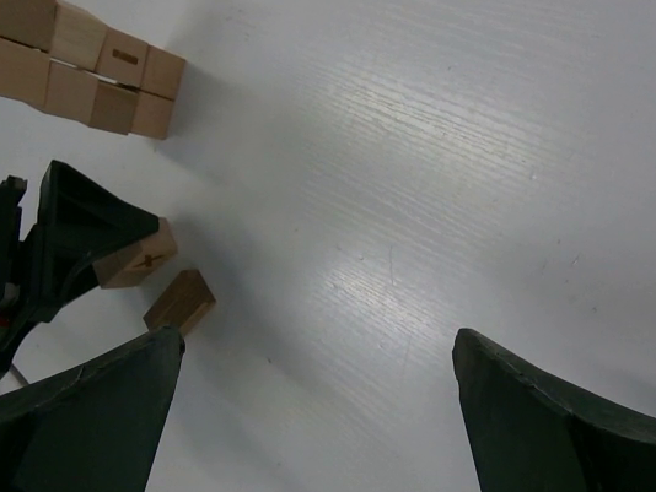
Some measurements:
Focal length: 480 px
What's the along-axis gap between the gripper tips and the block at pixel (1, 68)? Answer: around 16.8 centimeters
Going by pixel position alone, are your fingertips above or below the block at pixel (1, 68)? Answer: below
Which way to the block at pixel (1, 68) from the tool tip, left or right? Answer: left
